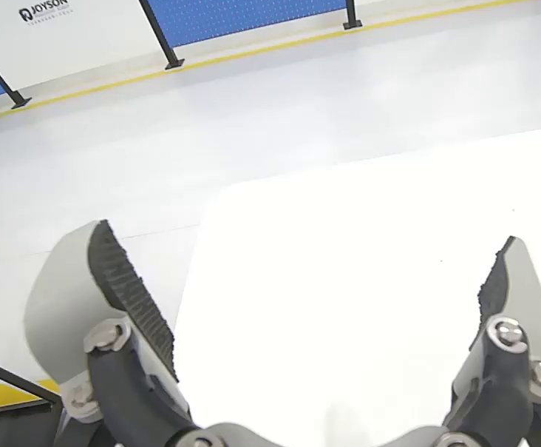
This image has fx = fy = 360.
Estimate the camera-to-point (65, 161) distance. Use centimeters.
226

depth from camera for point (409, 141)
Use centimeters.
156

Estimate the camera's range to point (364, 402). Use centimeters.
27

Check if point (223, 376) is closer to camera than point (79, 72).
Yes

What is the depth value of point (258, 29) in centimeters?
271

